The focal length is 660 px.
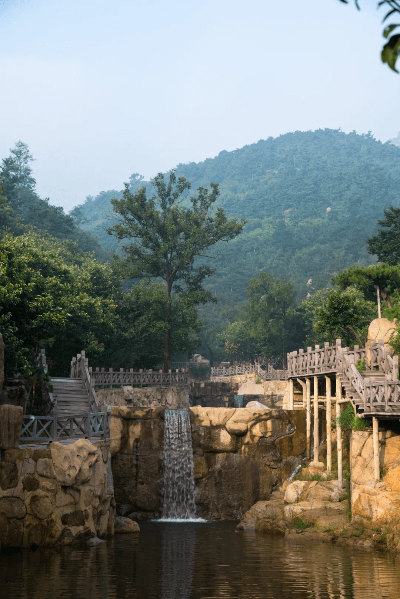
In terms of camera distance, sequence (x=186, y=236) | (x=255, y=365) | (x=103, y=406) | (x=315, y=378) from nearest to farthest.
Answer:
(x=103, y=406)
(x=315, y=378)
(x=186, y=236)
(x=255, y=365)

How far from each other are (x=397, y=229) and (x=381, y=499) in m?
28.2

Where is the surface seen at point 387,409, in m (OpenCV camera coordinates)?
(5.82, 3.43, 20.38)

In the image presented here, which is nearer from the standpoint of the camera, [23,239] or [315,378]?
[315,378]

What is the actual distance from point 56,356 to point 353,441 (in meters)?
22.1

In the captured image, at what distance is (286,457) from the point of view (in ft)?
94.8

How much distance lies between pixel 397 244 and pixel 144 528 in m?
27.0

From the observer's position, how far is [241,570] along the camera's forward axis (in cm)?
1612

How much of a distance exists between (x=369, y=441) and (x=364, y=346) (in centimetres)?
1185

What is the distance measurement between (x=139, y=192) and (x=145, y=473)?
25.7 meters

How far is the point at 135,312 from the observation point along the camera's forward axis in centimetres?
4709

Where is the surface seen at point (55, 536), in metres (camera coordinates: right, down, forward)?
(-4.06, 6.68, 18.47)

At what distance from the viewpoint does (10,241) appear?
30453 millimetres

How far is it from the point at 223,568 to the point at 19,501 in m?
5.86

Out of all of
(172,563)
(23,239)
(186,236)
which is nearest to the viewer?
(172,563)

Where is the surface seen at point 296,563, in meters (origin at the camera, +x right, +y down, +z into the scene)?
(2.53, 6.90, 17.16)

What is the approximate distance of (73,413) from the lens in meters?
25.3

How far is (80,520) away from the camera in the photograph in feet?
63.3

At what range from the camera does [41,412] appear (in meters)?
24.8

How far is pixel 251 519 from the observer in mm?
24453

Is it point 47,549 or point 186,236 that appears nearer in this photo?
point 47,549

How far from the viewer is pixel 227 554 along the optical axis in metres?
18.6

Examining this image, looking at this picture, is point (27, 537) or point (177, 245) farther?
point (177, 245)
